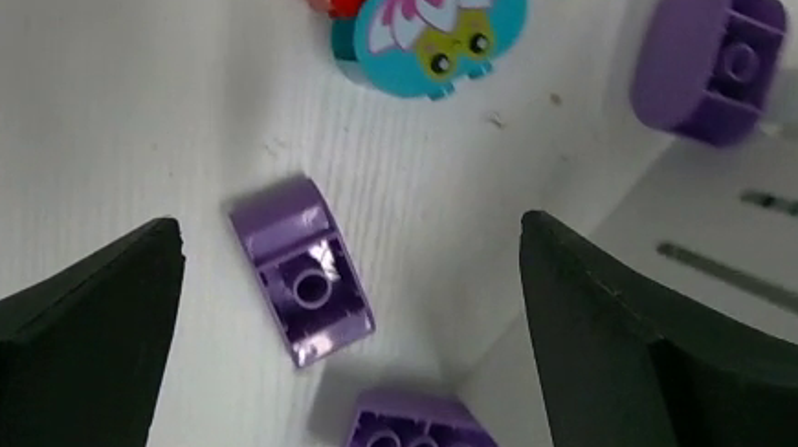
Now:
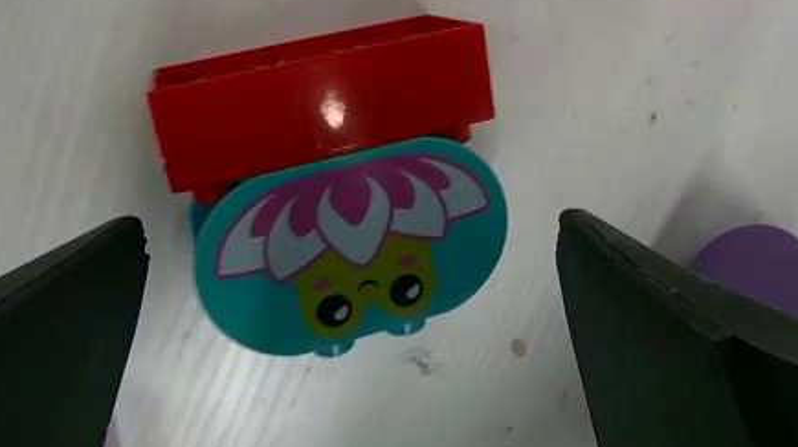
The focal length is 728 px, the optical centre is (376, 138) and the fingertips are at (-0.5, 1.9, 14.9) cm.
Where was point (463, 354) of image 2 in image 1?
[520, 110]
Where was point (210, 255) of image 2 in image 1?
[363, 42]
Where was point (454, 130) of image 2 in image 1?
out of view
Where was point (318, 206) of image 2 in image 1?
[415, 0]
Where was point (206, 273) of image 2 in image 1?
[364, 54]
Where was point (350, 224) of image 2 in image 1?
[435, 7]
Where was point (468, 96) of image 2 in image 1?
out of view
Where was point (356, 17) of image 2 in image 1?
out of view
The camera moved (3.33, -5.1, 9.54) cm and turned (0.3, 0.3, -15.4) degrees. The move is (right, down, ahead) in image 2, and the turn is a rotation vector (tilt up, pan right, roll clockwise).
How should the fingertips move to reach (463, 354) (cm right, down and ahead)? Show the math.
Same point in image 1: (520, 110)
Lens distortion: small
Without the rotation = (520, 110) rotated by (-0.3, -0.3, 15.4) degrees = (518, 152)
Parallax in y = 152 - 354 = -202 px
Pixels from centre = 152 - 138 = 14 px
Depth = (focal length * move down - pixels from centre * move ahead) / parallax = (728 * (-5.1) - 14 * 9.54) / (-202) = (-3712.8 - 133.56) / (-202) = -3846.36 / (-202) = 19.0 cm
Right of the camera = (x - centre x) * depth / focal length = (463 - 376) * 19.0 / 728 = 2.3 cm
Down from the camera = (y - centre y) * depth / focal length = (354 - 138) * 19.0 / 728 = 5.6 cm
Offset = (right, down, depth) - fingertips = (2.3, 5.6, 19.0) - (-0.5, 1.9, 14.9) = (2.8, 3.7, 4.1) cm
Would the fingertips close on that exact spot? no
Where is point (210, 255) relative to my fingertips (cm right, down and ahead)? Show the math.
Same point in image 1: (363, 42)
Lens distortion: small
Without the rotation = (363, 42) rotated by (-0.3, -0.3, 15.4) degrees = (385, 45)
Parallax in y = 45 - 255 = -210 px
Pixels from centre = 45 - 138 = -93 px
Depth = (focal length * move down - pixels from centre * move ahead) / parallax = (728 * (-5.1) - (-93) * 9.54) / (-210) = (-3712.8 - (-887.22)) / (-210) = -2825.58 / (-210) = 13.5 cm
Right of the camera = (x - centre x) * depth / focal length = (210 - 376) * 13.5 / 728 = -3.1 cm
Down from the camera = (y - centre y) * depth / focal length = (255 - 138) * 13.5 / 728 = 2.2 cm
Offset = (right, down, depth) - fingertips = (-3.1, 2.2, 13.5) - (-0.5, 1.9, 14.9) = (-2.6, 0.3, -1.4) cm
Would the fingertips close on that exact spot? maybe
